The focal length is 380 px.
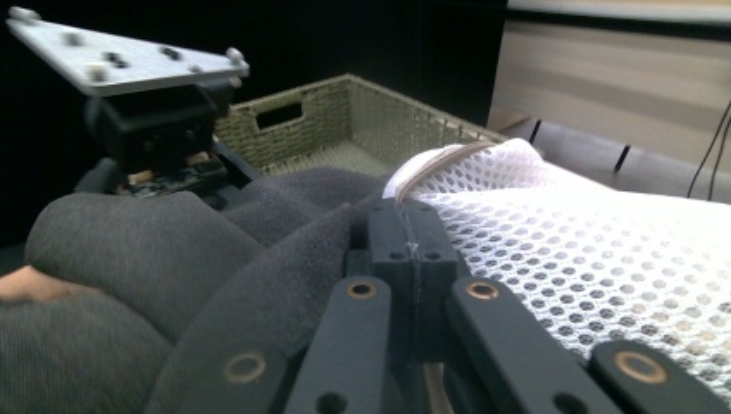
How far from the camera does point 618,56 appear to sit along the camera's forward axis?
4.023 ft

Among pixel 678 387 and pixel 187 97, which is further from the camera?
pixel 187 97

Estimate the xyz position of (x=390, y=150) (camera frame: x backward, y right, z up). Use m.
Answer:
(-0.576, 0.039, 0.085)

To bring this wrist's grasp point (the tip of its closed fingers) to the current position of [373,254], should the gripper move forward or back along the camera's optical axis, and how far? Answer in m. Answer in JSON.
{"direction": "back", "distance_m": 0.030}

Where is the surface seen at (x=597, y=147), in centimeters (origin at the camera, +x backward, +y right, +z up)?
(-169.5, 105.8, 26.9)

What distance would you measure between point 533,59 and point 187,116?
1.578 meters

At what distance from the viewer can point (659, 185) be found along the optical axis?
1.431m

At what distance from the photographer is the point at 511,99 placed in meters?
1.606

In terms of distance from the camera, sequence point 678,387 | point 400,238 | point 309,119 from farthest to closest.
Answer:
point 309,119
point 400,238
point 678,387

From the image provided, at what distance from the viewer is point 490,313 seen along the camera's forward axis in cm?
6.4

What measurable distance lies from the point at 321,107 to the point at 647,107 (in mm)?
1189

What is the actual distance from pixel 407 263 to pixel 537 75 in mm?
1630

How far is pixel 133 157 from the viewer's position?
6.04 inches

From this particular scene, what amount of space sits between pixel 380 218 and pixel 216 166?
11.6cm

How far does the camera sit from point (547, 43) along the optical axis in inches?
54.35

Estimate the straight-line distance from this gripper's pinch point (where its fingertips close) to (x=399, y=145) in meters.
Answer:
0.453

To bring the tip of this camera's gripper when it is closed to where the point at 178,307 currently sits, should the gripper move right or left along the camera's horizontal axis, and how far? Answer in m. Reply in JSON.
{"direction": "left", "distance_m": 0.058}

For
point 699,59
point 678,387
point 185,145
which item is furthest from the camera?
point 699,59

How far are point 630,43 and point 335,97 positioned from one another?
3.645 ft

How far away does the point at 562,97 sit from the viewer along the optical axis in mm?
1430

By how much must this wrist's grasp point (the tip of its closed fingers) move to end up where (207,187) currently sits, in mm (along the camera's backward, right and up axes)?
(-68, -85, 16)

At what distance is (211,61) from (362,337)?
0.461 ft

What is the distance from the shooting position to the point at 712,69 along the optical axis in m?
1.070

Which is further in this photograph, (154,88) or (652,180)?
(652,180)

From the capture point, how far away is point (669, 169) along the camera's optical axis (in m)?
1.488

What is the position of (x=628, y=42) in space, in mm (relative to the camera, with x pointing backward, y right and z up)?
(-1187, 842, 525)

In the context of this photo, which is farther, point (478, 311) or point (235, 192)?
point (235, 192)
